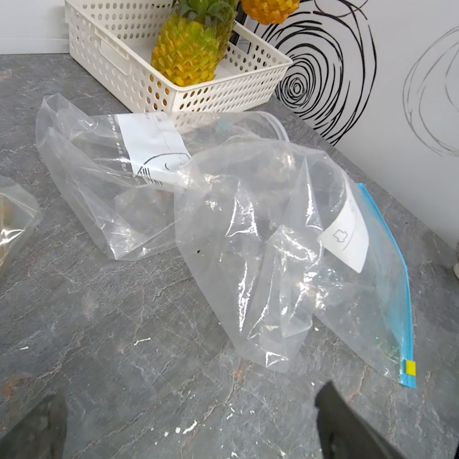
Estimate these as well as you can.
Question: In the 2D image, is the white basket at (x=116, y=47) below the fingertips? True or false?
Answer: False.

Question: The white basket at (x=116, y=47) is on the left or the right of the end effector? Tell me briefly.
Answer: Left, that's it.

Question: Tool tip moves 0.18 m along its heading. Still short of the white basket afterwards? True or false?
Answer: true

